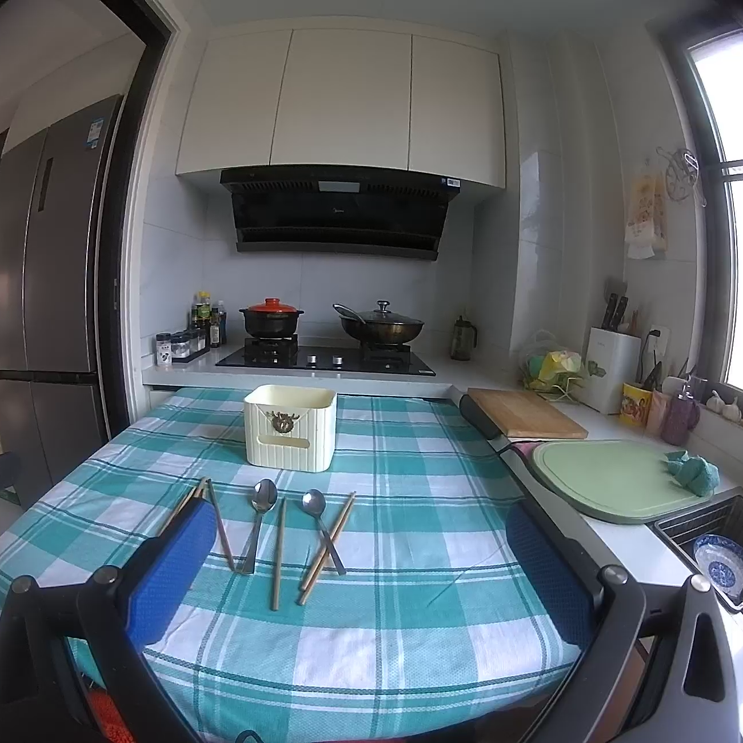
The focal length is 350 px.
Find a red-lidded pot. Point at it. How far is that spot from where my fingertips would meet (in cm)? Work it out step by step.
Where the fingertips would meet: at (363, 492), depth ≈ 12.9 cm
Red-lidded pot: at (269, 318), depth ≈ 123.6 cm
Ahead = object depth − fingertip depth = 123.6 − 12.9 = 110.7 cm
Right of the fingertips ≈ -33.3 cm
Down from the fingertips ≈ -31.6 cm
Total distance = √(ahead² + right² + down²) = √(110.7² + (-33.3)² + (-31.6)²) = 119.8 cm
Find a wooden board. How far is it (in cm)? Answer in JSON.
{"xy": [520, 414], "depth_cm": 77.1}
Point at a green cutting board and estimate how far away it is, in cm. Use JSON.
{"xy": [612, 480], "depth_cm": 46.9}
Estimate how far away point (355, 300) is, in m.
1.56
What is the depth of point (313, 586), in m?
0.36
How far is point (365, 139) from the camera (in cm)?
101.9
